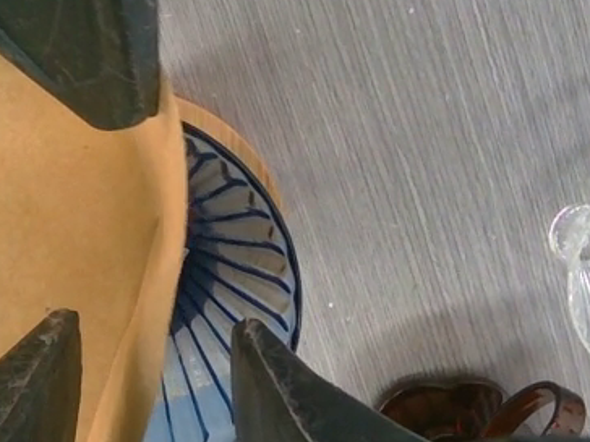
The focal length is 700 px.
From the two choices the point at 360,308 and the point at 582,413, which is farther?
the point at 360,308

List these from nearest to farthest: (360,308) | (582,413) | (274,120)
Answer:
1. (582,413)
2. (274,120)
3. (360,308)

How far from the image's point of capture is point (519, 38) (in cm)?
35.5

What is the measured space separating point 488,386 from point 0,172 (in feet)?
1.05

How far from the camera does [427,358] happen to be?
382 millimetres

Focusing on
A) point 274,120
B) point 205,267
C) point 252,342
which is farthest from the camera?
point 274,120

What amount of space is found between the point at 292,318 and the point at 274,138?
0.651 ft

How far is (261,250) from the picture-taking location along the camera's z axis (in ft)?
0.55

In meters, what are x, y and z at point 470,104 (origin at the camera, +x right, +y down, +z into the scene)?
(0.082, -0.056, 0.358)

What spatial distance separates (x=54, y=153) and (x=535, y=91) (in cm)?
29.6

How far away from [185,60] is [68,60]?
247 mm

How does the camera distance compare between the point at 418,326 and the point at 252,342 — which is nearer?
the point at 252,342

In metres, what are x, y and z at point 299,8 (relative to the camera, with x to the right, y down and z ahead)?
(0.001, -0.100, 0.340)

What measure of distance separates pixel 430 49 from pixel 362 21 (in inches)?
1.38

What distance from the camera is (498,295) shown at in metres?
0.38

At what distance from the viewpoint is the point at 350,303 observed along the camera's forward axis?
372 millimetres

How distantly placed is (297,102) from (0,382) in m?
0.27

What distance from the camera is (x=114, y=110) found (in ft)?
0.34

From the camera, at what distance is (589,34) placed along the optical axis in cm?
35.8

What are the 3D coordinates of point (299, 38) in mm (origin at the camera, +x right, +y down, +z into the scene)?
(1, -87, 342)

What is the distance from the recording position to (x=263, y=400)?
0.10m

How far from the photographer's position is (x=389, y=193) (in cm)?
36.3

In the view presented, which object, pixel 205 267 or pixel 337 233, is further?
pixel 337 233
